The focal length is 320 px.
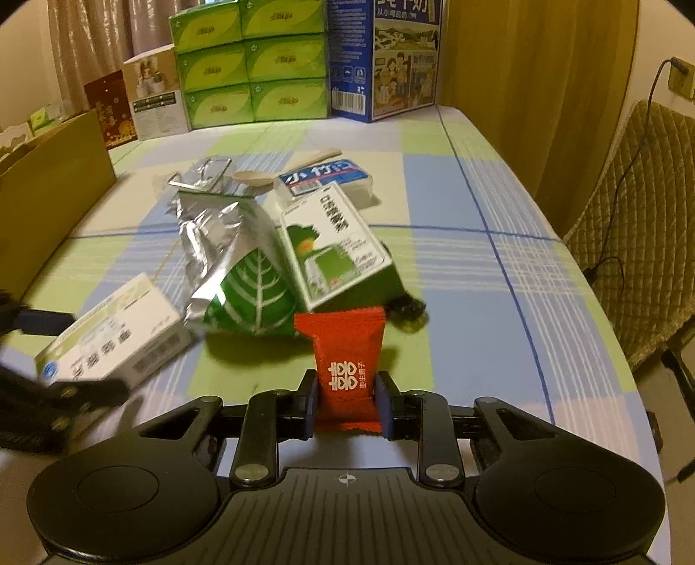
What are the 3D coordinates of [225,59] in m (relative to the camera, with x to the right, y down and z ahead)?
(-0.201, -0.398, 0.399)

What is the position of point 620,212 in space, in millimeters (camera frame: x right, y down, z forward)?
(606, -194, 510)

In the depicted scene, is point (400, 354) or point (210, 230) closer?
point (400, 354)

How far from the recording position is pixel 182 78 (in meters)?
0.42

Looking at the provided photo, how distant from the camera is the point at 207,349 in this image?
196 mm

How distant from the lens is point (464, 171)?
0.36 m

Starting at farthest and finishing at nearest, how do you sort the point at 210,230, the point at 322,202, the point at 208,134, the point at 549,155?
the point at 549,155 > the point at 208,134 > the point at 322,202 > the point at 210,230

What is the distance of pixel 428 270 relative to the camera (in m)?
0.24

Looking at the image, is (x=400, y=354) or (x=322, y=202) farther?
(x=322, y=202)

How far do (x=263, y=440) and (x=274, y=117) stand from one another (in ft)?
1.82

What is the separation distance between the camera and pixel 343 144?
41.3cm

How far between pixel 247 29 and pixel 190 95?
0.543 ft

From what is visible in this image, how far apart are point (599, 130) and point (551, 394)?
0.80 meters

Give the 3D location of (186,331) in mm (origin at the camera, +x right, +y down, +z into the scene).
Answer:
(-103, 20, 190)

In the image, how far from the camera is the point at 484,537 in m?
0.04

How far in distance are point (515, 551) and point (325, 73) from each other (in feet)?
1.86

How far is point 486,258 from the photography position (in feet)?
0.84

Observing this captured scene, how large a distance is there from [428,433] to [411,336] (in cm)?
13.3

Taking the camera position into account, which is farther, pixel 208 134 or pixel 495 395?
pixel 208 134

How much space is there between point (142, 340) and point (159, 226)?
0.582 ft

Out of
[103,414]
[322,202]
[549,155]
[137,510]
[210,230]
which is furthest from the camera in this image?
[549,155]

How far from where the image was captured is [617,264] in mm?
524

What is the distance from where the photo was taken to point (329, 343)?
135 mm
